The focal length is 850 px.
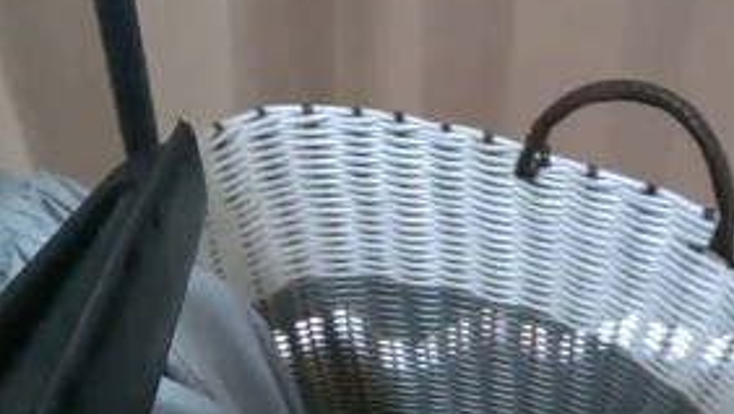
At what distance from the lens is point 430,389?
69.2cm

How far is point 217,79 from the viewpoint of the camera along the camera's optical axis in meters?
0.823

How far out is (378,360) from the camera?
686mm

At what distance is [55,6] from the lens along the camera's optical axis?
775 mm

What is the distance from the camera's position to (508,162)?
0.541 meters

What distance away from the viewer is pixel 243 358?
16.99 inches

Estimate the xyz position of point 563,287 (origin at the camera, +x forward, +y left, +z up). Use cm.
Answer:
(57.1, -13.5, -5.5)

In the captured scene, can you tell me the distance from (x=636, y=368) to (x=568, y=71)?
1.250ft

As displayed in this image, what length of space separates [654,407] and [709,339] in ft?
0.269

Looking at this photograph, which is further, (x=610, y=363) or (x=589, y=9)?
(x=589, y=9)

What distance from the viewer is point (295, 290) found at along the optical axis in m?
0.651

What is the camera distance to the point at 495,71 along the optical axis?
84.3 centimetres

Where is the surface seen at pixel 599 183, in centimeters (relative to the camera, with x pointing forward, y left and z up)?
(51.0, -14.4, 1.5)

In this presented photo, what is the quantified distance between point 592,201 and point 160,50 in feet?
1.489

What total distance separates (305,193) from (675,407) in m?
0.295

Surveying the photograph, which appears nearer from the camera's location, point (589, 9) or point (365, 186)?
point (365, 186)

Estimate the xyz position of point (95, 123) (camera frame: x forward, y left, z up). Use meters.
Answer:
(0.857, 0.264, 0.082)

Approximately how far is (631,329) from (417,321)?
17.5cm

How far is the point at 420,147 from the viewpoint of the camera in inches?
22.29

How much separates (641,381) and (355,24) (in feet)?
1.393
